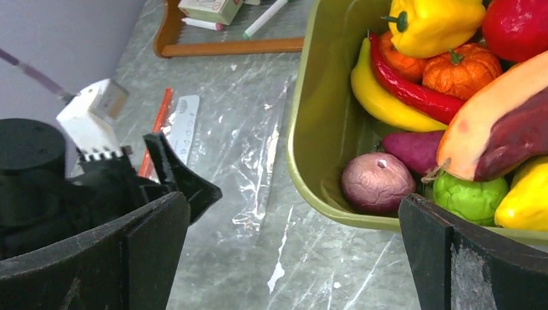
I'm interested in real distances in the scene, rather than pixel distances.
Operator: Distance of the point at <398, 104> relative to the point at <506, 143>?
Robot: 12.7 centimetres
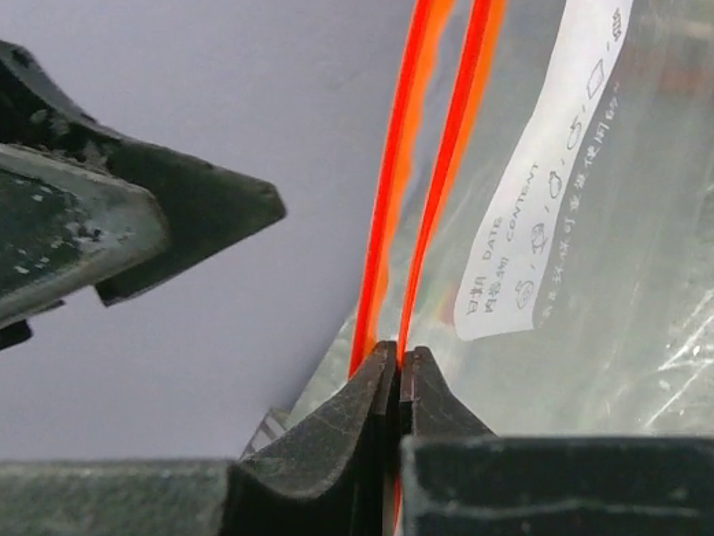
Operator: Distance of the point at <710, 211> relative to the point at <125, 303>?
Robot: 50.7 centimetres
